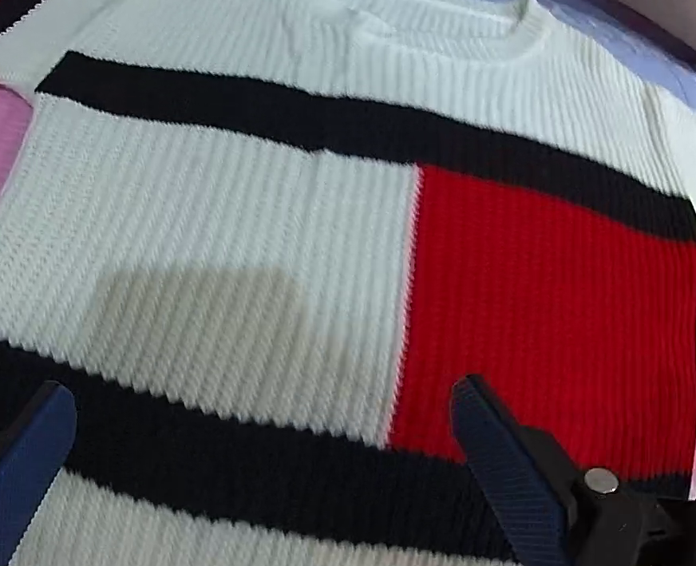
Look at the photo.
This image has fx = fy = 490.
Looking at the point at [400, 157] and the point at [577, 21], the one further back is the point at [577, 21].
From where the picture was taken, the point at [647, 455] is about 236 mm away.
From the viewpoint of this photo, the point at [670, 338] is 269 mm away.
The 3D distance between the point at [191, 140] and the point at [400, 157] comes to 121 mm.
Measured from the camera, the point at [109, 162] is 239 mm away.
